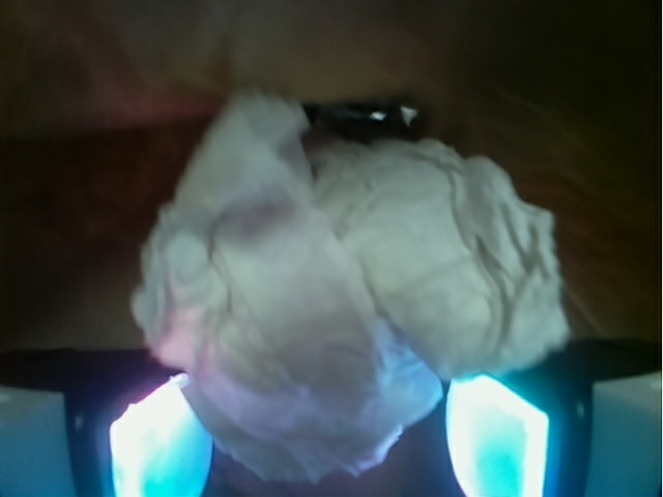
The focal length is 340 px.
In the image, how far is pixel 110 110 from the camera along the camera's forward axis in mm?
85

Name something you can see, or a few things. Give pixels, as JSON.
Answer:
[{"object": "white paper", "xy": [347, 299]}]

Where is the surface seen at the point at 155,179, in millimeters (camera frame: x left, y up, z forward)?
(40, 19, 85)

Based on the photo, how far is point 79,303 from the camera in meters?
0.075

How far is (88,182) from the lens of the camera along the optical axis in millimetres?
83

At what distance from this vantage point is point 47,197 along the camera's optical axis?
0.081 meters

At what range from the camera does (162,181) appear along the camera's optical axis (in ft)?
0.278

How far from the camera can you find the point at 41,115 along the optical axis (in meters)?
0.083

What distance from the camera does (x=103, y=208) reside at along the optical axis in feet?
0.270

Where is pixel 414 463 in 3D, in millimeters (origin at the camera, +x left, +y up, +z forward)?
(-23, -49, 77)

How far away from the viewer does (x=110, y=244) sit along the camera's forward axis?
80mm
